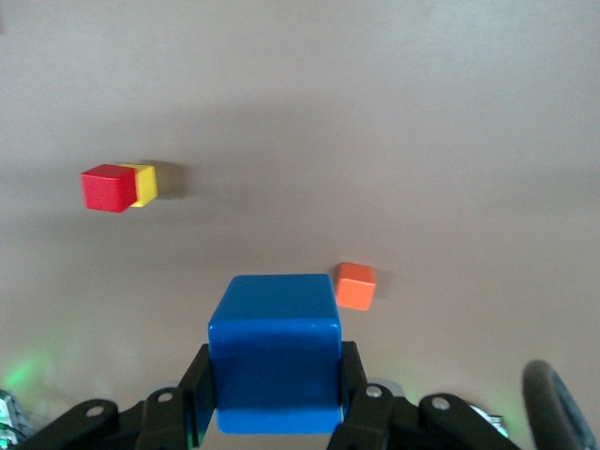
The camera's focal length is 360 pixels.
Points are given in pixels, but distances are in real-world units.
- what is distance between the spot at (307, 106) and the spot at (554, 413)
Roughly is fine. Use a full sentence.
- The vector from the spot at (307, 106) to the spot at (554, 413) has a length of 43 centimeters.
- please estimate depth for the spot at (547, 247)
Roughly is fine. Use a full sentence.
- Seen from the camera, the spot at (547, 247) lies at a depth of 53 centimeters.
- Tell me the distance from the viewpoint to the spot at (554, 413). Roughly is fine. Use a full sentence.
- From the viewpoint of this photo, the spot at (554, 413) is 13 centimeters away.
- Give me the depth of the spot at (236, 185). Roughly is fine. Use a full sentence.
- From where the picture was taken, the spot at (236, 185) is about 54 centimeters away.
- Find the depth of the spot at (499, 67). Roughly is fine. Use a full sentence.
- Looking through the camera, the spot at (499, 67) is about 44 centimeters away.
- Check whether the distance from the camera to the spot at (307, 106) exceeds 75 centimeters.
- No
- How far away does the spot at (353, 85) sit from the point where this was shot? Roughly is fine. Use a full sentence.
- Along the camera's viewing axis, the spot at (353, 85) is 47 centimeters out.
